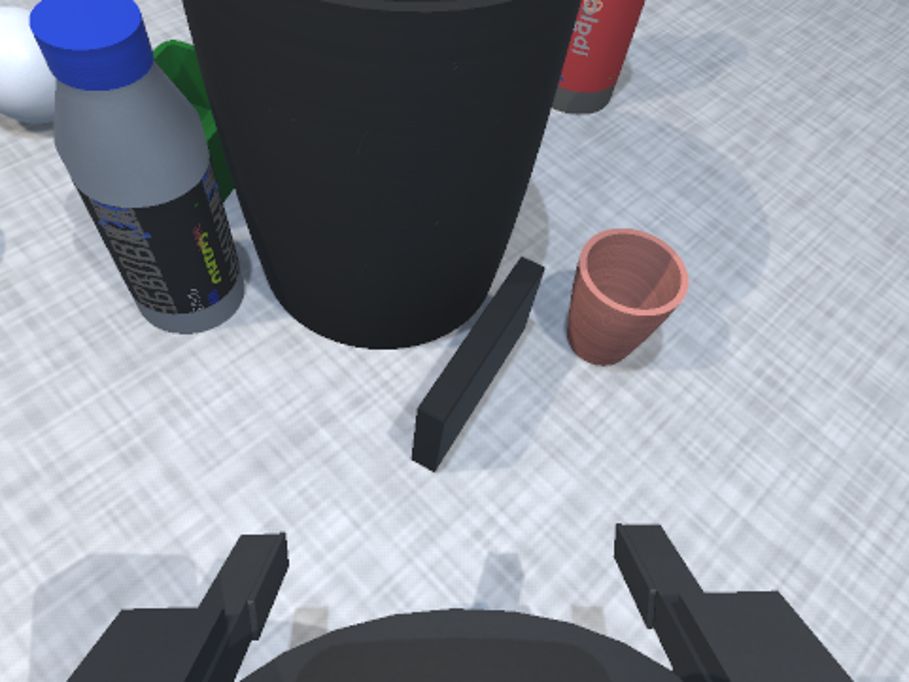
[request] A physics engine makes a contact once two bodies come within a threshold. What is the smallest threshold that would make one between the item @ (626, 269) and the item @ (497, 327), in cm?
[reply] 1.3 cm
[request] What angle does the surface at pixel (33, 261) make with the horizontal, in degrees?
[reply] 0 deg
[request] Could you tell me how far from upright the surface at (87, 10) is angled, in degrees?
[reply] 90 deg
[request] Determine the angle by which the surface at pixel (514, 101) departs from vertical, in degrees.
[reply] 1 deg
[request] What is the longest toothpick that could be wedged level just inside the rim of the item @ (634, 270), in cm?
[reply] 4.0 cm
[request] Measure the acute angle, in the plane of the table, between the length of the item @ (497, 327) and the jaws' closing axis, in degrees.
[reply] 60 deg
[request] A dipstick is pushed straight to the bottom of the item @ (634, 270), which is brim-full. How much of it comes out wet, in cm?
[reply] 4.7 cm
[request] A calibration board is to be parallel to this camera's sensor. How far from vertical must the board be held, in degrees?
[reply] 56 deg
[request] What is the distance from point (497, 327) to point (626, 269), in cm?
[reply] 8.0 cm
